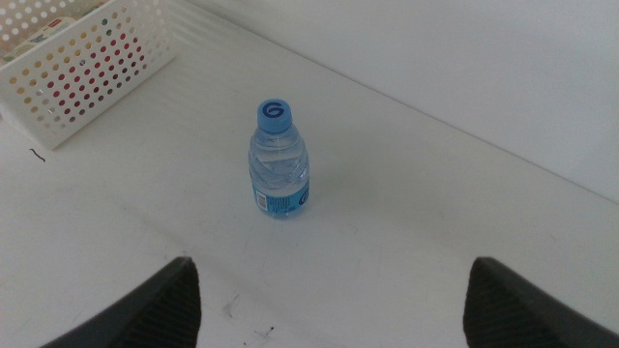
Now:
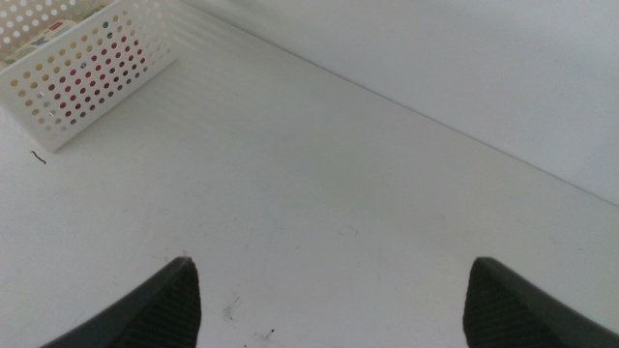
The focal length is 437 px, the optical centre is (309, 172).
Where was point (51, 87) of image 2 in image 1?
[50, 84]
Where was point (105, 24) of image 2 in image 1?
[105, 21]
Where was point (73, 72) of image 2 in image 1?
[71, 70]
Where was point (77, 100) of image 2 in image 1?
[76, 97]
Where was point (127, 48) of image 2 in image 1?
[126, 45]
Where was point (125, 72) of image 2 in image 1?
[124, 70]
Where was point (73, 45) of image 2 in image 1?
[71, 43]
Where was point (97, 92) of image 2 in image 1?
[96, 89]
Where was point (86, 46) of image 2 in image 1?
[85, 44]
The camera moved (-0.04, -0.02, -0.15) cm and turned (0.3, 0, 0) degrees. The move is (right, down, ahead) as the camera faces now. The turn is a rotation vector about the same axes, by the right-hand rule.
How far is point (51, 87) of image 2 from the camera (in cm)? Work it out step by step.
Same point in image 1: (50, 84)
Lens distortion: small
With the camera's turn undone = (50, 84) rotated by (-0.3, 0, 0) degrees = (50, 86)
Parallax in x = 50 - 51 = -1 px, too small to triangulate
Depth by eye ~ 51.9 cm
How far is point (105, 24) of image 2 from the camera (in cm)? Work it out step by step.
Same point in image 1: (105, 21)
Lens distortion: small
With the camera's turn undone = (105, 21) rotated by (-0.3, 0, 0) degrees = (105, 24)
Parallax in x = 105 - 105 = 0 px, too small to triangulate
Depth by eye ~ 53.0 cm
